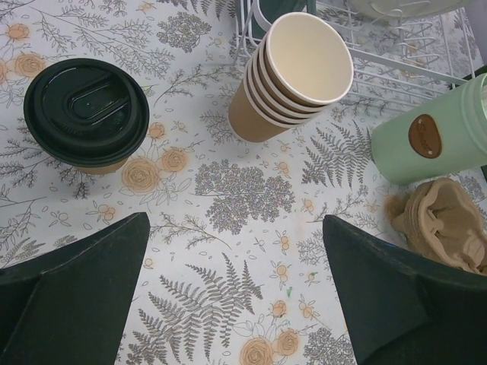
- If the black lid is handed over to where the paper cup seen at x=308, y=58 sits, which way does it travel in the image, right or left?
- right
- To slide the black lid horizontally in the image until it touches the paper cup, which way does the black lid move, right or left?
- right
